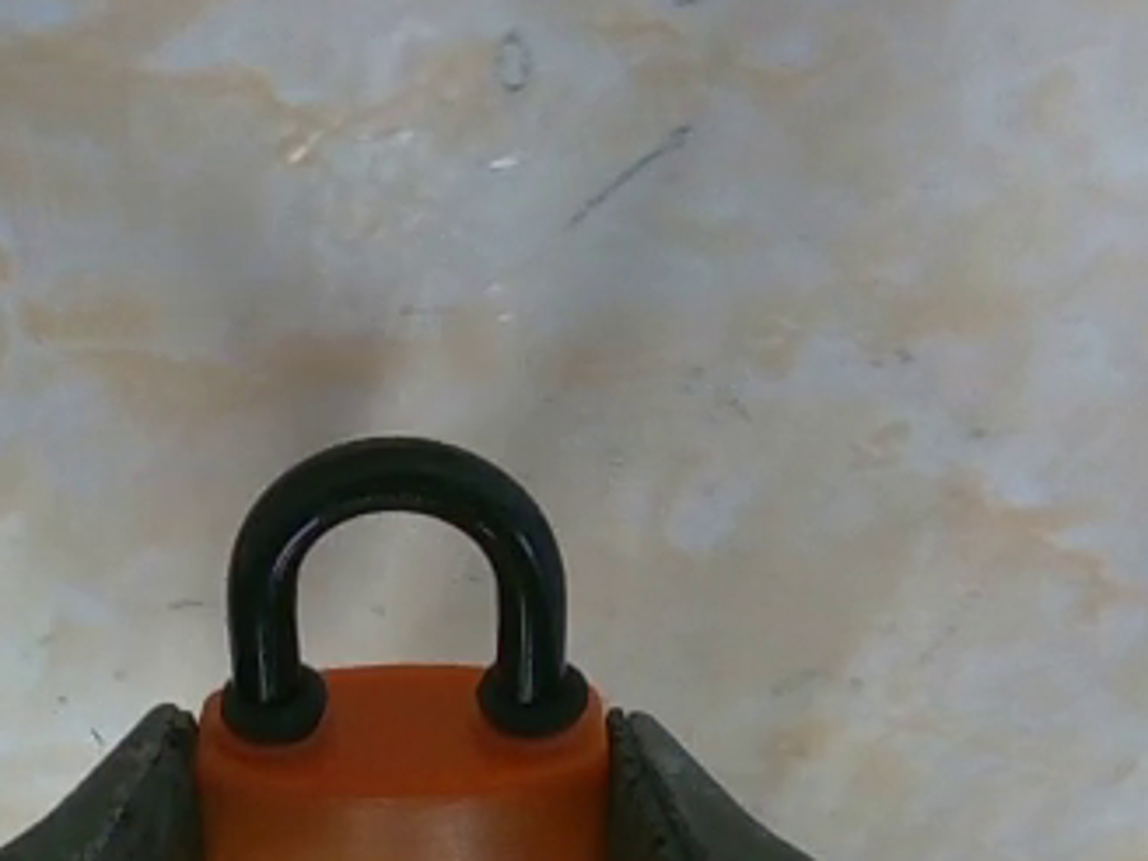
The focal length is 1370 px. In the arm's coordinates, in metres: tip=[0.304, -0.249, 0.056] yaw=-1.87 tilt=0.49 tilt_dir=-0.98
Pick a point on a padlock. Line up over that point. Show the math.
Padlock: pixel (404, 817)
Going straight down, the gripper lands at: (411, 748)
Gap right in the image ~ -0.007 m
Gap up in the image ~ 0.007 m, ignoring height (the point only appears below the landing spot because of the viewpoint)
Image right, in the arm's axes = (cos(yaw), sin(yaw)) = (cos(-1.87), sin(-1.87)) = (-0.295, -0.956)
Image up, in the arm's axes = (-sin(yaw), cos(yaw)) = (0.956, -0.295)
Move = gap right * image right + gap up * image up = -0.007 * (-0.295, -0.956) + 0.007 * (0.956, -0.295) = (0.009, 0.005) m
Goal = tip + move = (0.304, -0.249) + (0.009, 0.005) = (0.313, -0.244) m
Distance to move = sqrt(0.009**2 + 0.005**2) = 0.010 m
Lined up already (within 0.02 m)? 0.010 < 0.02, so yes
